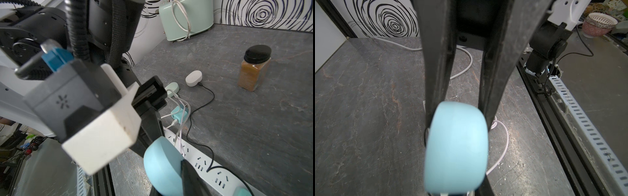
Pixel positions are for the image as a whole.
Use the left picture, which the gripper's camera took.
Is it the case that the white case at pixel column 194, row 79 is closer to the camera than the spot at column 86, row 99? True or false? false
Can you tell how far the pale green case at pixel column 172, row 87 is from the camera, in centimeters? 40.4 centimeters
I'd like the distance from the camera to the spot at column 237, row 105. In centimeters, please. 34.3 centimeters
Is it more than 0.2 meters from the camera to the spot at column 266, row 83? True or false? true
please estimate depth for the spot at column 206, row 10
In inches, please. 21.1 inches
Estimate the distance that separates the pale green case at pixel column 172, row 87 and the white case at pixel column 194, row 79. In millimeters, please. 97 millimeters
